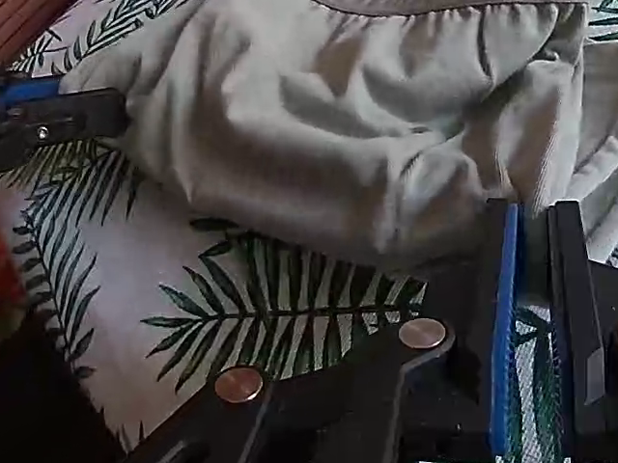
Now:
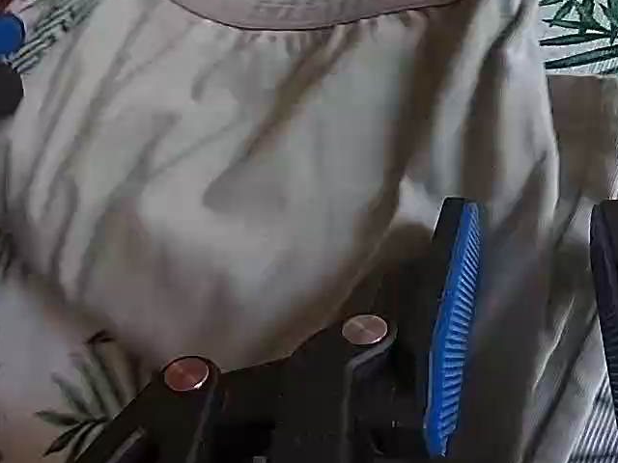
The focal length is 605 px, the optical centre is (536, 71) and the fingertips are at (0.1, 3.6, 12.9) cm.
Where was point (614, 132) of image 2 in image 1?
out of view
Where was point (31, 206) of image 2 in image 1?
[141, 147]
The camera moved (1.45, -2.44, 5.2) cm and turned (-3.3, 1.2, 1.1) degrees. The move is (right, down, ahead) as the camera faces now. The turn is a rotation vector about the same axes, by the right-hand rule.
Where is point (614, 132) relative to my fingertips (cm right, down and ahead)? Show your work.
Same point in image 1: out of view, so can't triangulate
Depth by eye: about 14.3 cm
Right of the camera = (x - centre x) * depth / focal length = (614 - 536) * 14.3 / 605 = 1.8 cm
Down from the camera = (y - centre y) * depth / focal length = (132 - 71) * 14.3 / 605 = 1.4 cm
From the fingertips = (right, down, depth) - fingertips = (1.8, 1.4, 14.3) - (0.1, 3.6, 12.9) = (1.7, -2.2, 1.4) cm
If I closed now, would that point be between the fingertips? no
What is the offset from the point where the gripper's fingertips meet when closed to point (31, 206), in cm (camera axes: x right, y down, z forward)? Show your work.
Same point in image 1: (141, 147)
Lens distortion: too large to triangulate
Depth by eye: about 13.5 cm
Right of the camera: about -15.7 cm
Down from the camera: about 4.2 cm
From the fingertips = (right, down, depth) - fingertips = (-15.7, 4.2, 13.5) - (0.1, 3.6, 12.9) = (-15.8, 0.6, 0.6) cm
If I closed now, would that point be between the fingertips? no
